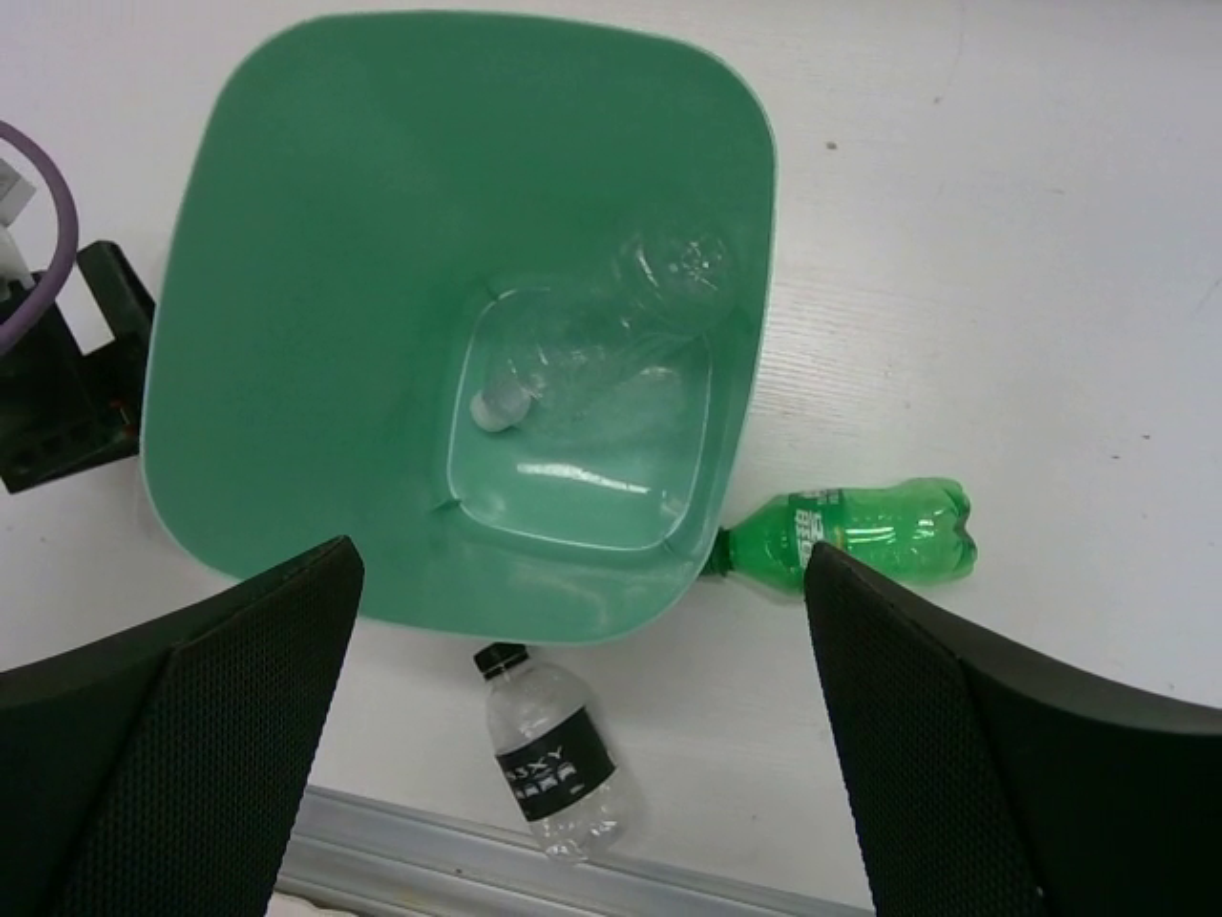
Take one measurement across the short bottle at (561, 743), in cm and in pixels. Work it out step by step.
Actual size ≈ 6.0 cm
Opposite edges: (501, 766), (596, 730)
Size in the image = sqrt((596 - 501)^2 + (766 - 730)^2) = 102 px
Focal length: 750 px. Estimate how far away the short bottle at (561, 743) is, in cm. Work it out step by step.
Depth = focal length * actual size / size in the image = 750 * 6.0 / 102 = 44.1 cm
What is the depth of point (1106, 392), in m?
0.458
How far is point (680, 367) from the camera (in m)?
0.479
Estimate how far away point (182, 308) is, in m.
0.264
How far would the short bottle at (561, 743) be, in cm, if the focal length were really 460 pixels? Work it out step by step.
Depth = focal length * actual size / size in the image = 460 * 6.0 / 102 = 27.1 cm
